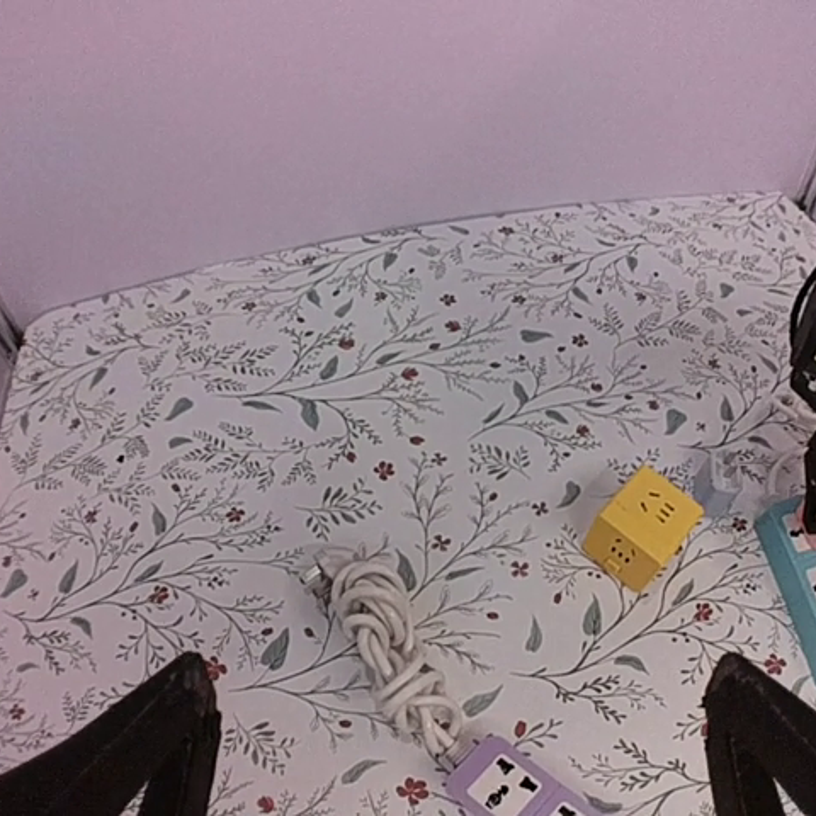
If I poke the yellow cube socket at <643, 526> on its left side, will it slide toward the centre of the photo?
no
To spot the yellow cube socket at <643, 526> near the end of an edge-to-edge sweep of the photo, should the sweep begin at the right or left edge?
left
